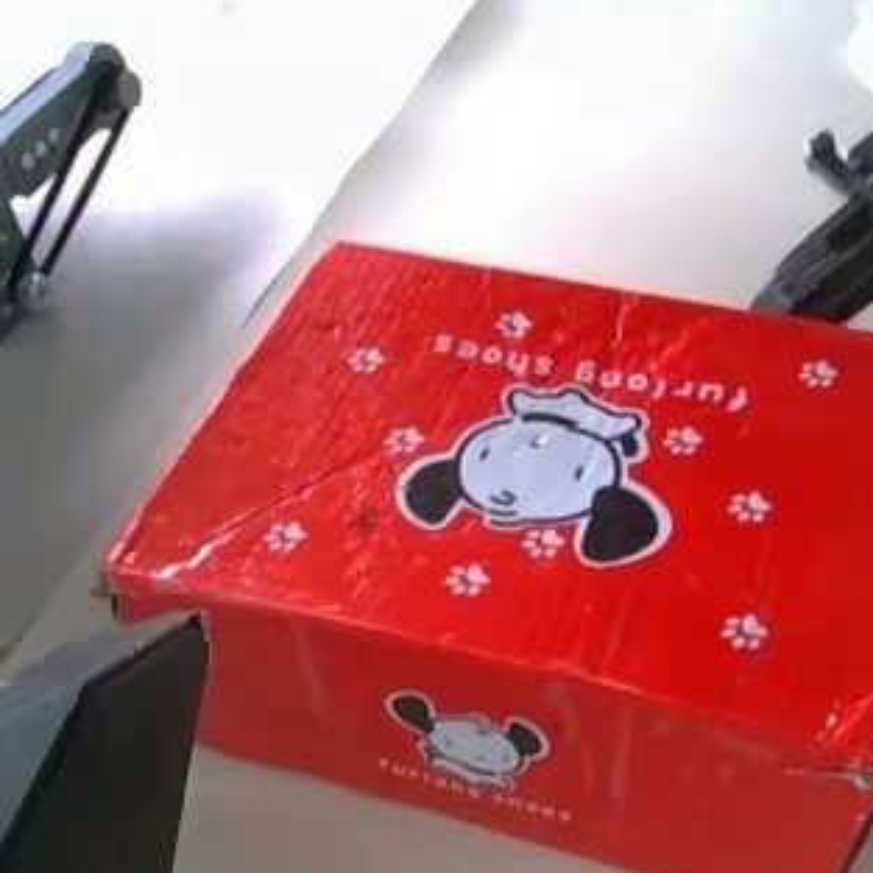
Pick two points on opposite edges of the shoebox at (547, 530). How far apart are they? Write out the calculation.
Actual size: about 17.0 cm
Opposite edges: (496, 829), (590, 285)
Size in pixels = sqrt((590 - 496)^2 + (829 - 285)^2) = 552 px
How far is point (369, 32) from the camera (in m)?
0.61
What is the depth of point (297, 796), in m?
0.33
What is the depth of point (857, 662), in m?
0.26
